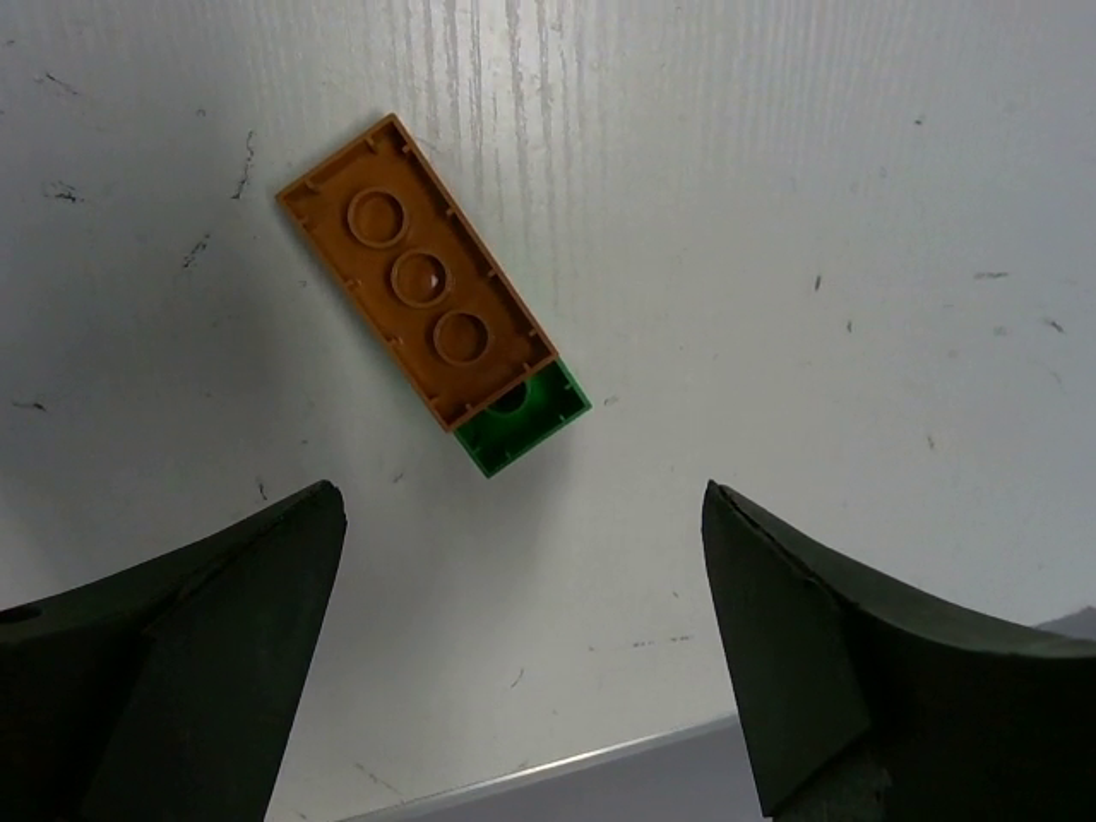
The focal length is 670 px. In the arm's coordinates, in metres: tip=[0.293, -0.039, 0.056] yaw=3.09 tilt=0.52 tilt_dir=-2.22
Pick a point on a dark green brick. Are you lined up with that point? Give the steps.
Dark green brick: pixel (523, 420)
Going straight down, the gripper lands at: (498, 453)
Gap right in the image ≈ 0.006 m
Gap up in the image ≈ 0.008 m
Image right, in the arm's axes = (cos(yaw), sin(yaw)) = (cos(3.09), sin(3.09)) = (-0.999, 0.052)
Image up, in the arm's axes = (-sin(yaw), cos(yaw)) = (-0.052, -0.999)
Move = gap right * image right + gap up * image up = 0.006 * (-0.999, 0.052) + 0.008 * (-0.052, -0.999) = (-0.006, -0.008) m
New position = tip + move = (0.293, -0.039) + (-0.006, -0.008) = (0.287, -0.047) m
Length of the move = sqrt((-0.006)^2 + (-0.008)^2) = 0.010 m
Lined up (within 0.02 m)? 0.010 < 0.02, so yes
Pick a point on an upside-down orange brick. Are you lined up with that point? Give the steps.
Upside-down orange brick: pixel (430, 276)
Going straight down, the gripper lands at: (498, 453)
Gap right in the image ≈ -0.013 m
Gap up in the image ≈ 0.042 m
Image right, in the arm's axes = (cos(yaw), sin(yaw)) = (cos(3.09), sin(3.09)) = (-0.999, 0.052)
Image up, in the arm's axes = (-sin(yaw), cos(yaw)) = (-0.052, -0.999)
Move = gap right * image right + gap up * image up = -0.013 * (-0.999, 0.052) + 0.042 * (-0.052, -0.999) = (0.011, -0.043) m
New position = tip + move = (0.293, -0.039) + (0.011, -0.043) = (0.304, -0.082) m
Length of the move = sqrt(0.011^2 + (-0.043)^2) = 0.044 m
Lined up (within 0.02 m)? 0.044 >= 0.02, so no
